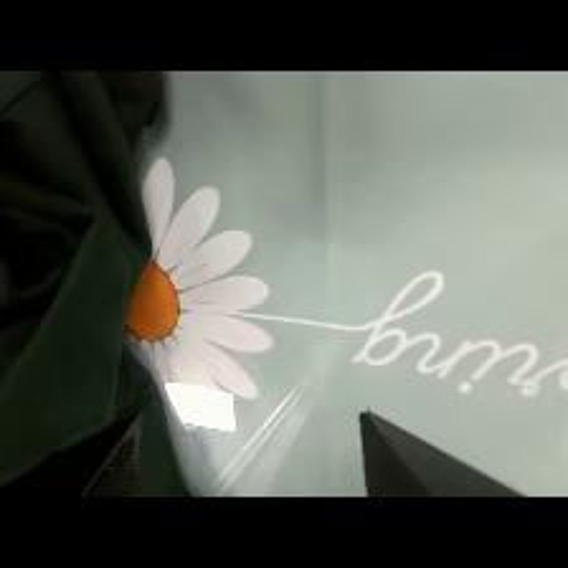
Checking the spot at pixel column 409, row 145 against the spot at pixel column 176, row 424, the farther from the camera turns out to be the spot at pixel column 176, row 424.
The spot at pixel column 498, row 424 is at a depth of 8 in.
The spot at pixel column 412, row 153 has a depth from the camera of 7 in.
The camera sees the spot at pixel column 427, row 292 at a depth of 8 in.
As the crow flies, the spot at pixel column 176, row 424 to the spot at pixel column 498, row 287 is 6 in.
